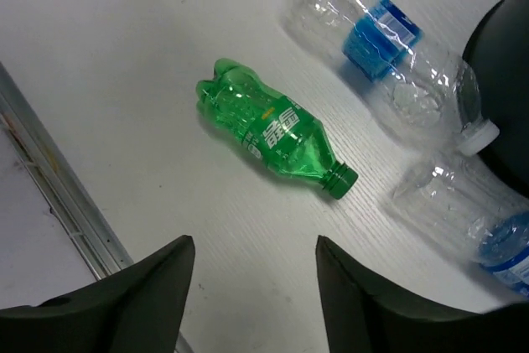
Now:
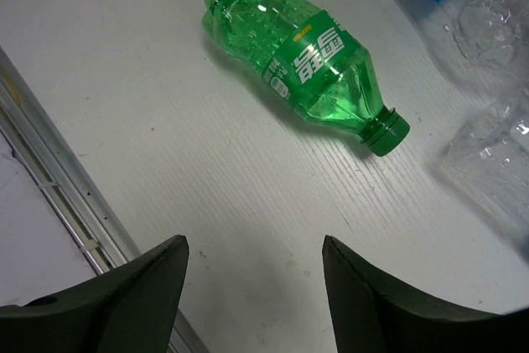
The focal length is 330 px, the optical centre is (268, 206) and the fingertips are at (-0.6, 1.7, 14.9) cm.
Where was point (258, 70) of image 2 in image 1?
[239, 139]
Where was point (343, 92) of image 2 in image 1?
[305, 152]
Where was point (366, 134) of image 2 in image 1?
[324, 183]
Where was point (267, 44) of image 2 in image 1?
[244, 121]
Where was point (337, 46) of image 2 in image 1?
[294, 120]
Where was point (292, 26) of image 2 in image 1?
[260, 108]
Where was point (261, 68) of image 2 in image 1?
[241, 137]
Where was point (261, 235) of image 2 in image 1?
[249, 268]
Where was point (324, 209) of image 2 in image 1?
[299, 244]
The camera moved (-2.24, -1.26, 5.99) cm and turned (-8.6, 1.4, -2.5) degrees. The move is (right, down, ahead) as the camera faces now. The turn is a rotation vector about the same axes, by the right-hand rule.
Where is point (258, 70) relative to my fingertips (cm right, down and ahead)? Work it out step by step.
Same point in image 1: (239, 139)
Lens distortion: small
Without the rotation = (239, 139) rotated by (8.6, -1.4, 2.5) degrees = (234, 84)
Parallax in x = 234 − 258 = -24 px
Pixels from centre = 234 − 268 = -34 px
Depth = (focal length × move right − pixels from centre × move ahead) / parallax = (330 × (-2.24) − (-34) × 5.99) / (-24) = (-739.2 − (-203.66)) / (-24) = -535.54 / (-24) = 22.3 cm
Right of the camera = (x − centre x) × depth / focal length = (258 − 268) × 22.3 / 330 = -0.7 cm
Down from the camera = (y − centre y) × depth / focal length = (70 − 206) × 22.3 / 330 = -9.2 cm
From the fingertips = (right, down, depth) − fingertips = (-0.7, -9.2, 22.3) − (-0.6, 1.7, 14.9) = (-0.1, -10.9, 7.4) cm
Would the fingertips close on that exact spot? no
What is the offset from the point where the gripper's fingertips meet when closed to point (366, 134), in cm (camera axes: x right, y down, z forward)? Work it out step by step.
Same point in image 1: (324, 183)
Lens distortion: small
Without the rotation = (324, 183) rotated by (8.6, -1.4, 2.5) degrees = (319, 135)
Parallax in x = 319 − 366 = -47 px
Pixels from centre = 319 − 268 = 51 px
Depth = (focal length × move right − pixels from centre × move ahead) / parallax = (330 × (-2.24) − 51 × 5.99) / (-47) = (-739.2 − 305.49) / (-47) = -1044.69 / (-47) = 22.2 cm
Right of the camera = (x − centre x) × depth / focal length = (366 − 268) × 22.2 / 330 = 6.6 cm
Down from the camera = (y − centre y) × depth / focal length = (134 − 206) × 22.2 / 330 = -4.8 cm
From the fingertips = (right, down, depth) − fingertips = (6.6, -4.8, 22.2) − (-0.6, 1.7, 14.9) = (7.2, -6.5, 7.3) cm
Would the fingertips close on that exact spot? no
